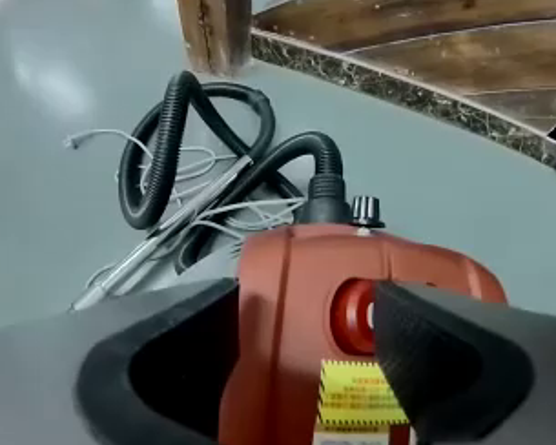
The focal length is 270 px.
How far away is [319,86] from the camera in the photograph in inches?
29.77

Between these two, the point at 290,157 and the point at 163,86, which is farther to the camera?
the point at 163,86

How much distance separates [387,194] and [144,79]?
77.9 centimetres

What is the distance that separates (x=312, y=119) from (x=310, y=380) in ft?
2.260

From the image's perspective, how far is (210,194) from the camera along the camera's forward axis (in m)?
0.546

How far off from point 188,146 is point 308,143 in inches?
15.07

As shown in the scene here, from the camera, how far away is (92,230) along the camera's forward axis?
0.560m

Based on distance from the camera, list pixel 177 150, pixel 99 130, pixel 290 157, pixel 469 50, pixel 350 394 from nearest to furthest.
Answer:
pixel 350 394, pixel 177 150, pixel 290 157, pixel 469 50, pixel 99 130

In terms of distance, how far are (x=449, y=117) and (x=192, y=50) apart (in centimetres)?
80.4

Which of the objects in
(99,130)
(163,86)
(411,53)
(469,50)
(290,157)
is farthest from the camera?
(163,86)

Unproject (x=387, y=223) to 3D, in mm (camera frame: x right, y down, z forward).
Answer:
(242, 9, 591)

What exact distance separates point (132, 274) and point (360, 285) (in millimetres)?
513

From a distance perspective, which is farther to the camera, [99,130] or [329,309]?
[99,130]

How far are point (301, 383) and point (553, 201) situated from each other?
956 mm

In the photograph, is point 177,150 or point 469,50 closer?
point 177,150

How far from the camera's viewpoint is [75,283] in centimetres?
51.8

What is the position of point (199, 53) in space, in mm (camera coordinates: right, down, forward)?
(-240, -475, 686)

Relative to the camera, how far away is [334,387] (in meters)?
0.110

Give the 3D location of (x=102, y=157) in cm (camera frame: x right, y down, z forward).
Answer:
(-44.3, -14.2, 62.8)

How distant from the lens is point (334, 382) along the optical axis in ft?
0.364

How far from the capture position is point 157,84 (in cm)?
72.7

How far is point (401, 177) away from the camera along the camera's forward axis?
25.12 inches

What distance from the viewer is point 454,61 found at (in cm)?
54.0
